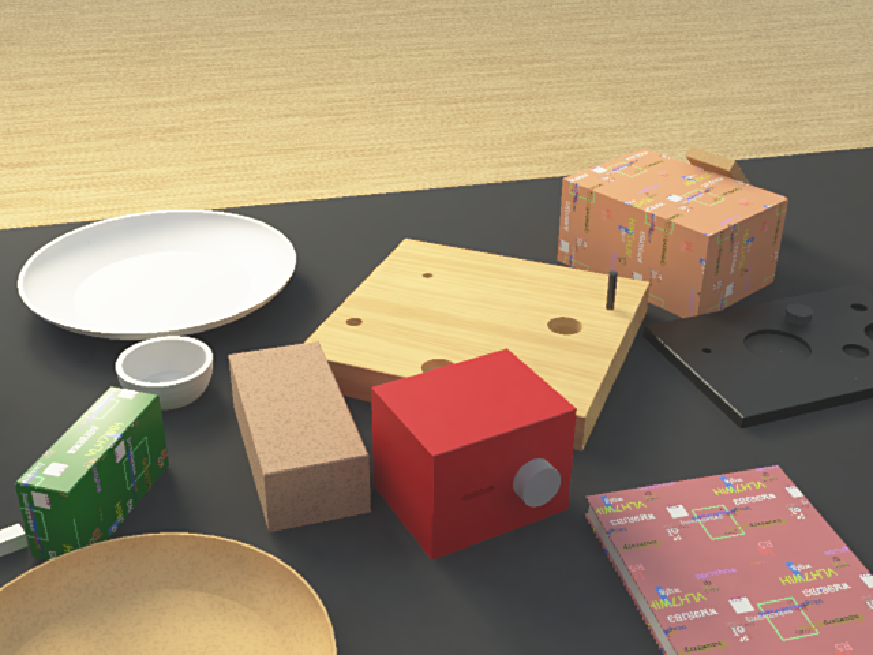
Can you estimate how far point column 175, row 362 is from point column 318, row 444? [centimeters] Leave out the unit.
17.6
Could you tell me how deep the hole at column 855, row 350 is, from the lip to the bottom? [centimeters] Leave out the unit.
0.4
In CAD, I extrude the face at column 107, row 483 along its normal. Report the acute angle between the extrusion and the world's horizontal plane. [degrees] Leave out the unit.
0
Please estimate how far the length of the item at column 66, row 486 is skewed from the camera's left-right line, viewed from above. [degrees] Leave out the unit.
74
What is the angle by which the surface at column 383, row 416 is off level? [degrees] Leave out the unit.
90
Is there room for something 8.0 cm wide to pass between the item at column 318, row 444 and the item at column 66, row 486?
No.
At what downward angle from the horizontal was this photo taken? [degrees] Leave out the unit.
30
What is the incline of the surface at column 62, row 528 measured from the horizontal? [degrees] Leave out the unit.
90
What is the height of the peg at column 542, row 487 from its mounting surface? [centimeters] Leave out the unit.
1.0
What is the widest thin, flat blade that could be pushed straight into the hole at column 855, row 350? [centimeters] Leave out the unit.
1.8
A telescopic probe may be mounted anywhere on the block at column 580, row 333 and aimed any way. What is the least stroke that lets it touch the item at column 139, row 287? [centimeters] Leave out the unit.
5.1
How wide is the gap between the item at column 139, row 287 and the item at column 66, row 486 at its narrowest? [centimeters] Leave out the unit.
10.3
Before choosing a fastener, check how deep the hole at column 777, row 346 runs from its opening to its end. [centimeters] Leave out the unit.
0.3
